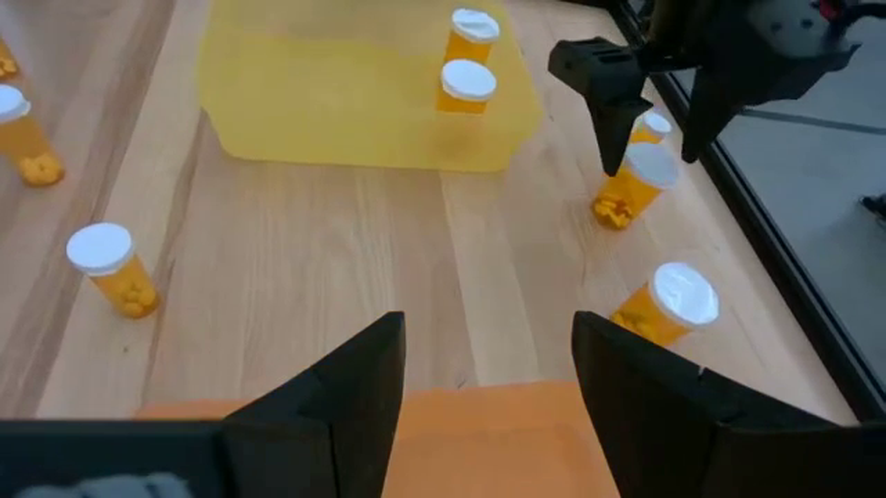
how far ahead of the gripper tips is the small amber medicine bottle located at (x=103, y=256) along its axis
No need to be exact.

~10 cm

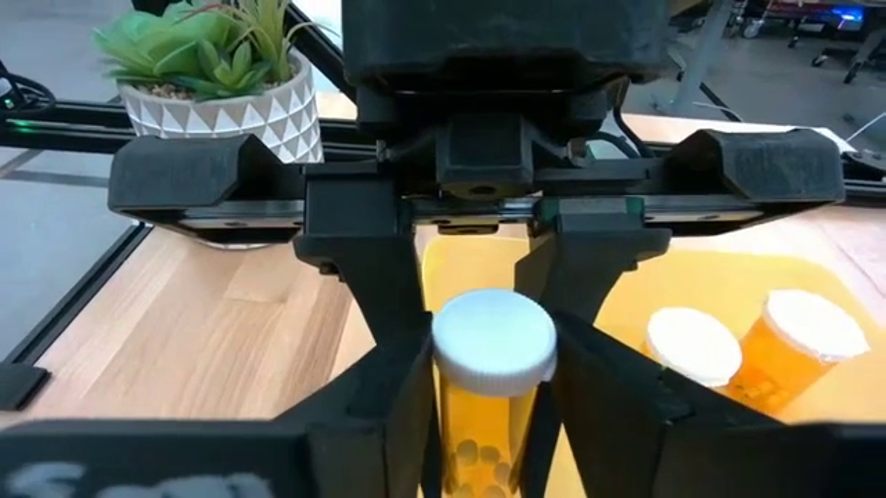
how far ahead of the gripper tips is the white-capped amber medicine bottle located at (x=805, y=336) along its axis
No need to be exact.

~11 cm

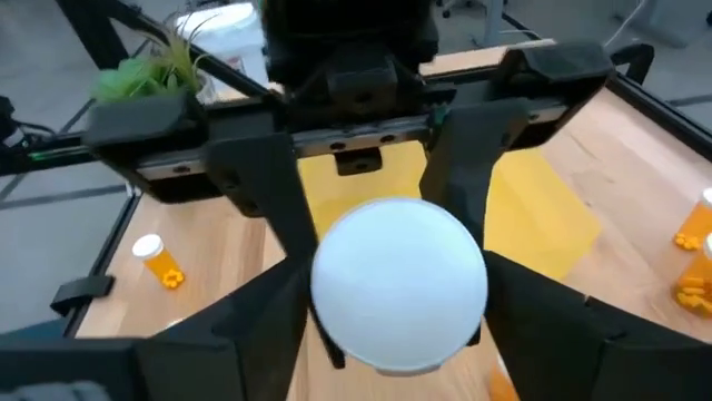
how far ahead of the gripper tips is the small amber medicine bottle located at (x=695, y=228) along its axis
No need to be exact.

~20 cm

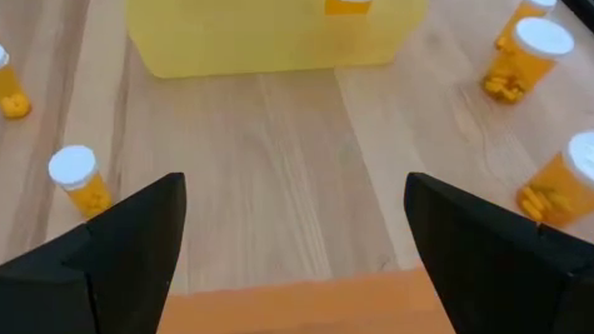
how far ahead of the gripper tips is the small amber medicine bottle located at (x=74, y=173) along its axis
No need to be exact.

~11 cm

